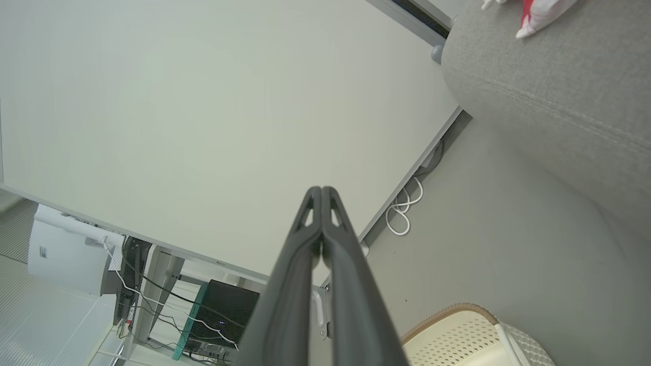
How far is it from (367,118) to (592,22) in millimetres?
552

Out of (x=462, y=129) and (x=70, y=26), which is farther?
(x=462, y=129)

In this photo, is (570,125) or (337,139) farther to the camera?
(337,139)

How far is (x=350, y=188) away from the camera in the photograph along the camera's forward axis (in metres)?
0.828

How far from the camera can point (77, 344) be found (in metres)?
2.037

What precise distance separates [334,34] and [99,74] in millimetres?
605

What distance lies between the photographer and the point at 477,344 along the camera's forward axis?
17.72 inches

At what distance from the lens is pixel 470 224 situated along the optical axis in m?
0.620

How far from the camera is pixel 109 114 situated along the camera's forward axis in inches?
26.02

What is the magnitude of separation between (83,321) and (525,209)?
11.051 feet

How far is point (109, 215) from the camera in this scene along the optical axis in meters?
0.821

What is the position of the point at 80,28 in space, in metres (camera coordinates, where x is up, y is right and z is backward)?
(0.367, -0.579, -0.556)

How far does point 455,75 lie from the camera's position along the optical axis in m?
0.365

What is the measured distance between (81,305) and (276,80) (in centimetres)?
307.9

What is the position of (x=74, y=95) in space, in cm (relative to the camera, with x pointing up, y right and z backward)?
(22.9, -66.0, -62.9)

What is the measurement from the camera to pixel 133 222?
2.761 ft

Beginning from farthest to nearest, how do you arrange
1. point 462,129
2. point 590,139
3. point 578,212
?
point 462,129
point 578,212
point 590,139

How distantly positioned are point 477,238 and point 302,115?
0.547 metres

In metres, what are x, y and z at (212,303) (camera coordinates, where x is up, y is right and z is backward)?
(-0.989, -0.900, -1.996)

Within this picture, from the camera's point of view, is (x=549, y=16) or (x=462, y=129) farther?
(x=462, y=129)

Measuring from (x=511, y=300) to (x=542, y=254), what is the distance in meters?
0.107

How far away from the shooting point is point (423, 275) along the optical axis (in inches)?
27.23

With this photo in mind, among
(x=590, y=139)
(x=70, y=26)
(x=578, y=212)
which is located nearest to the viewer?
(x=590, y=139)
